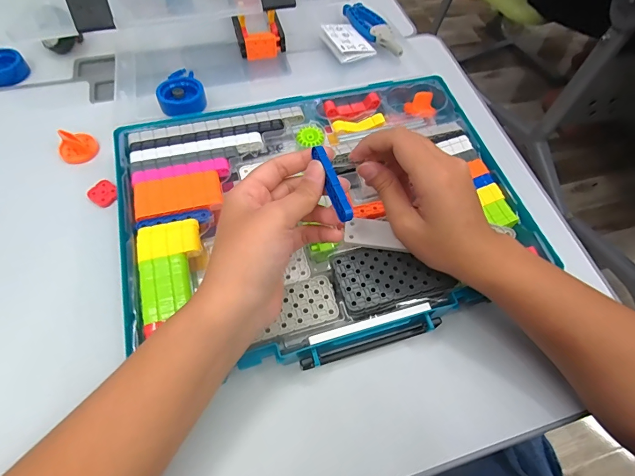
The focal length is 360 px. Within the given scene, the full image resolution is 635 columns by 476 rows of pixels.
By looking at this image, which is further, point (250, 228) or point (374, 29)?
point (374, 29)

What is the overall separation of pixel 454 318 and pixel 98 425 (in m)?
0.28

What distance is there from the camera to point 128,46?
0.45 m

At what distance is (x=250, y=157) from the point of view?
0.36m

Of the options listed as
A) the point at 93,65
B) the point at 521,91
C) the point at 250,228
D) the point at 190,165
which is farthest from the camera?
the point at 521,91

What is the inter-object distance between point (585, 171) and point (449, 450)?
128.3 cm

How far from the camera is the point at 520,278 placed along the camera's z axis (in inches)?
10.16

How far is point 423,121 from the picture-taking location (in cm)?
39.3

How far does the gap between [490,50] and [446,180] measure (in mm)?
1701

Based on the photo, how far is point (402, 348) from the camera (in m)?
0.32

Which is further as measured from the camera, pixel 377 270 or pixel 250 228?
pixel 377 270

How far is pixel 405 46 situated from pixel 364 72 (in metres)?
0.06

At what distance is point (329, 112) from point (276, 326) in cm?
23.7

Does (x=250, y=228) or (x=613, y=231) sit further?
(x=613, y=231)

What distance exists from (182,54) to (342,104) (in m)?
0.21

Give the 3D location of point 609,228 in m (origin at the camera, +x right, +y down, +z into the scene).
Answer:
(0.888, -0.029, 1.094)

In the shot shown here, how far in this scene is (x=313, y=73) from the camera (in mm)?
474

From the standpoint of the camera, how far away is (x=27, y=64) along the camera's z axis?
0.44 m

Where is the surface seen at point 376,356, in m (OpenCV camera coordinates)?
(0.051, 0.102, 0.313)

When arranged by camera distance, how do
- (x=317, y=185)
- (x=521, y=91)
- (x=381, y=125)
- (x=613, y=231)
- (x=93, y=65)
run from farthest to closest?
(x=521, y=91), (x=613, y=231), (x=93, y=65), (x=381, y=125), (x=317, y=185)

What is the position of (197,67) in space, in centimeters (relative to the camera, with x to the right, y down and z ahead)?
(-14.6, -20.7, 44.6)

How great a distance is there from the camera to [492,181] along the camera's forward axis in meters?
0.35

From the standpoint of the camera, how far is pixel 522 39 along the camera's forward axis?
1789 millimetres
